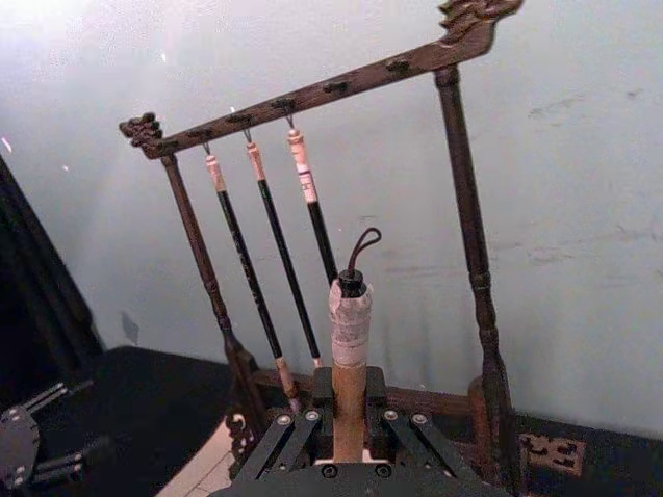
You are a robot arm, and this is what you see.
> I'm wondering how far pixel (x=282, y=299) is from pixel (x=359, y=360). Measure in centimeters. Round it. Return JSON.
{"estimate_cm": 41}
> Could you figure out which of pixel (x=350, y=429) and pixel (x=299, y=87) is farther away? Return JSON.
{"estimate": "pixel (x=299, y=87)"}
> Compare the depth of pixel (x=158, y=396) and pixel (x=73, y=334); which is closer to the camera? Return JSON.
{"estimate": "pixel (x=158, y=396)"}
> Who's closer to the camera, pixel (x=282, y=299) or pixel (x=359, y=360)? Return JSON.
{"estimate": "pixel (x=359, y=360)"}
